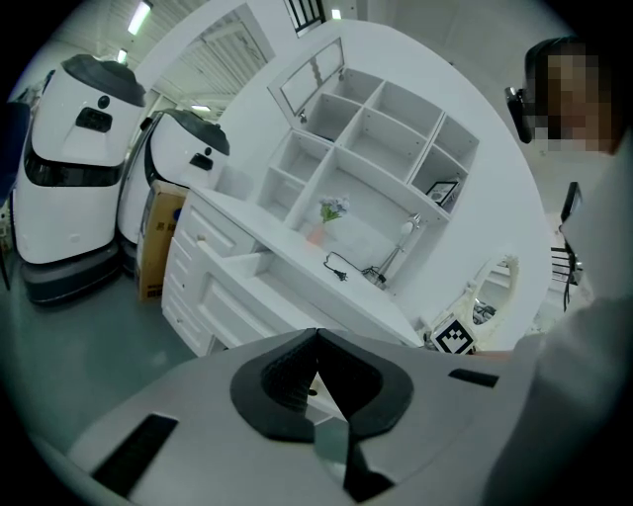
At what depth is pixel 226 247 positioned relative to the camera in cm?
42.4

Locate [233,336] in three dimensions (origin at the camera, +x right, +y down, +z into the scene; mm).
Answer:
(-143, 146, 225)

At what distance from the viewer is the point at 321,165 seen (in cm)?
69.9

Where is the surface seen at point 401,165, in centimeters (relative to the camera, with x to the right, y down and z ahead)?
(55.7, -57.5, 80.9)

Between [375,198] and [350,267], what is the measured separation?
467 mm

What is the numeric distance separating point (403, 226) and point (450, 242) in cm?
54.9

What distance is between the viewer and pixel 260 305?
0.201 m

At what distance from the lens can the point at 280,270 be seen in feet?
1.692

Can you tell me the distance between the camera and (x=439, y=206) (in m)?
0.593

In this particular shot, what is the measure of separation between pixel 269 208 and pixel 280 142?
43.6 cm

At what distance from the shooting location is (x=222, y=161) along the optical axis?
844 mm

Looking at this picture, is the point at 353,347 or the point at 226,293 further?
the point at 226,293

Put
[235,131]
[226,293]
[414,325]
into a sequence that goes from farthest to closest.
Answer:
[235,131] > [414,325] > [226,293]

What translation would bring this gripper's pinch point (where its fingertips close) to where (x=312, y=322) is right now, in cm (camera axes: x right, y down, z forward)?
(-1.7, 14.7, 30.1)

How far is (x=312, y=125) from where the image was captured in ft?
2.573

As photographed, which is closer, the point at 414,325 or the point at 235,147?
the point at 414,325

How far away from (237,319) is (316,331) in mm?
178

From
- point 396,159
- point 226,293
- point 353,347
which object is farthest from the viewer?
point 396,159

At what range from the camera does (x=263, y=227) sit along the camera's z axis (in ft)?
1.621

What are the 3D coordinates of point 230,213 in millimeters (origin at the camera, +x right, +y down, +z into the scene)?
(-256, -121, 411)

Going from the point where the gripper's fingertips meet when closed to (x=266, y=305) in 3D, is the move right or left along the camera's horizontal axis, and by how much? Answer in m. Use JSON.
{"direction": "left", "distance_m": 0.077}

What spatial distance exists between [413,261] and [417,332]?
53.9 centimetres

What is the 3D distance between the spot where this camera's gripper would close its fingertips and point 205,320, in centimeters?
26.1

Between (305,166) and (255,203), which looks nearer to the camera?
(255,203)

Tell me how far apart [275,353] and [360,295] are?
0.424 metres

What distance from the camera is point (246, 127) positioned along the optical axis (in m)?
1.013

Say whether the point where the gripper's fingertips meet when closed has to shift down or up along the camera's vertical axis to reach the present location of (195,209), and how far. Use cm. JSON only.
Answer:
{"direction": "up", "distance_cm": 21.8}
